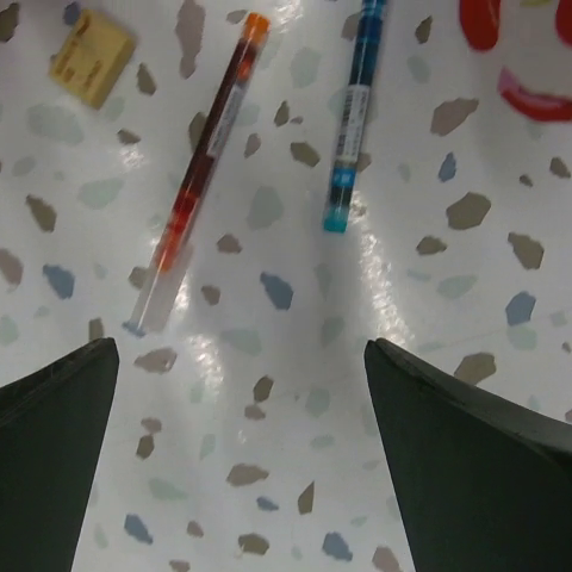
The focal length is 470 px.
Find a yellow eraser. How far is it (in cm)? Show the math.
Pixel: (94, 54)
Endpoints: (72, 92), (112, 23)
Span in the image = √((112 − 72)² + (92 − 23)²) = 80 px
Physical span ≈ 3.2 cm
Distance from the camera = focal length × physical span ÷ span in the image = 470 × 3.2 ÷ 80 = 18.8 cm
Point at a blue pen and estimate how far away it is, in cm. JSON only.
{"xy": [361, 66], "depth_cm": 18.5}
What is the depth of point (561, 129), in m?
0.191
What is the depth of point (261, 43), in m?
0.191
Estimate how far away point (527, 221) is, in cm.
19.8
